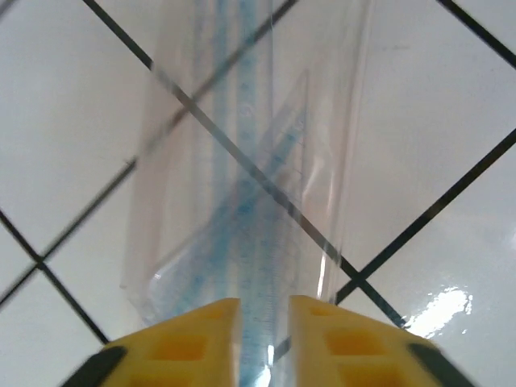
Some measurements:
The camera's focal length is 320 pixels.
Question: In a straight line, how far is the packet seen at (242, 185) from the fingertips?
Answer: roughly 5.6 cm

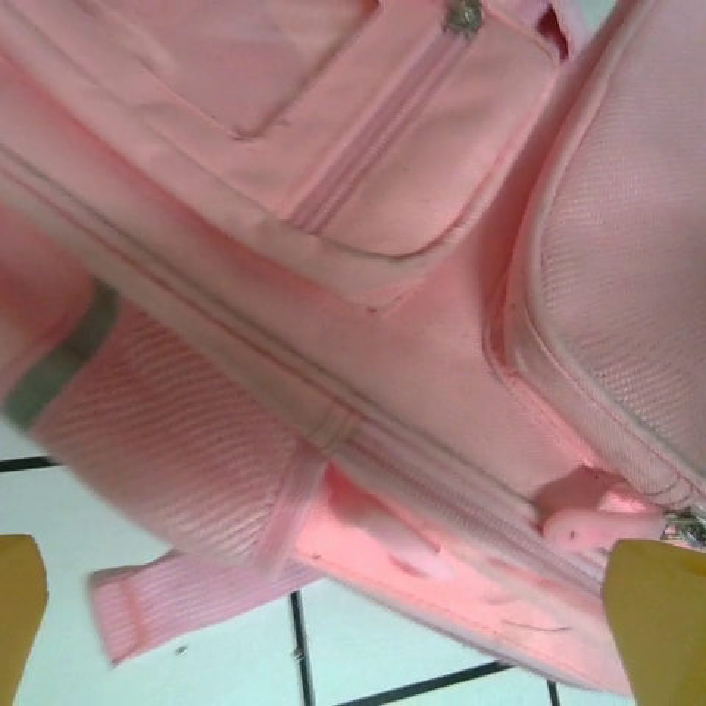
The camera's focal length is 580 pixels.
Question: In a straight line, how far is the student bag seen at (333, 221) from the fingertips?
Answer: roughly 8.3 cm

